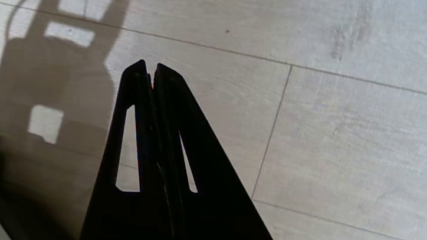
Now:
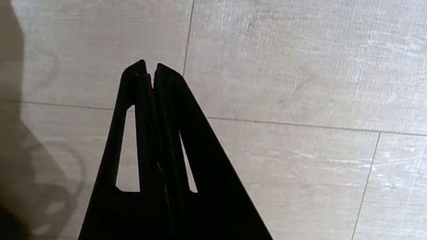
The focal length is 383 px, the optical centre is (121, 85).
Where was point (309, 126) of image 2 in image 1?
[388, 237]
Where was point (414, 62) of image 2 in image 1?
out of view
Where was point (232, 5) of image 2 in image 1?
[320, 108]
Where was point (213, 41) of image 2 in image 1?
[296, 138]
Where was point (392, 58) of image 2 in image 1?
out of view
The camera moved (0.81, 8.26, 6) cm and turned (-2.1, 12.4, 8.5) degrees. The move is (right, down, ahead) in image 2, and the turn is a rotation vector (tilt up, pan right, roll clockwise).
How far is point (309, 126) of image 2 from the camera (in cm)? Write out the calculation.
Match in image 1: (388, 237)
Lens distortion: too large to triangulate
Depth ≈ 52.7 cm
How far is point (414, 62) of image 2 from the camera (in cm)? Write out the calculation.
Match in image 1: out of view, so can't triangulate
Depth ≈ 51.4 cm
